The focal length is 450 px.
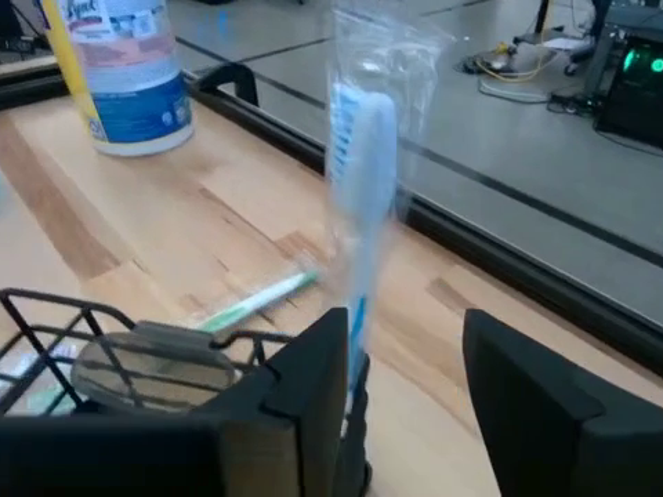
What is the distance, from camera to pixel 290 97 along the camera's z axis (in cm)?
283.3

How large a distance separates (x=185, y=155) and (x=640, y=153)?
8.186 ft

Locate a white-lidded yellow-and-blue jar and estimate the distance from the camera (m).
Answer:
(129, 76), 0.429 m

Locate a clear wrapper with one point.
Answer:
[363, 180]

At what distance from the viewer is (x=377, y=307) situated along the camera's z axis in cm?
31.3

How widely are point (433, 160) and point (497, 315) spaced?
2.018 meters

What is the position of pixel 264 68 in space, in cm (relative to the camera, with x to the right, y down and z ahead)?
(-47.5, -129.1, 325.9)

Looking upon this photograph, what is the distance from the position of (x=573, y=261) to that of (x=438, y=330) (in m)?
1.561

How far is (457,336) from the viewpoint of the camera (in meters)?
0.291

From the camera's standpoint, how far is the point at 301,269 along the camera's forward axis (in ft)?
1.127

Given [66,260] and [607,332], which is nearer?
[607,332]

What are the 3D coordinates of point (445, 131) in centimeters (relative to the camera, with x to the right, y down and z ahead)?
(63.6, -65.0, 246.5)

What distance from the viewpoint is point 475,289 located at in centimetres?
32.3

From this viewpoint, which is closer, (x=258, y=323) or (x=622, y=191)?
(x=258, y=323)

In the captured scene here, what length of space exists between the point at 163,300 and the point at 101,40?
24.6 centimetres

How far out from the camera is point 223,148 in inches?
19.56

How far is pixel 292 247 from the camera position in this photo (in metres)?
0.364

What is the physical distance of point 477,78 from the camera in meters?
3.075

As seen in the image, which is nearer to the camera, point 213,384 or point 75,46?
point 213,384
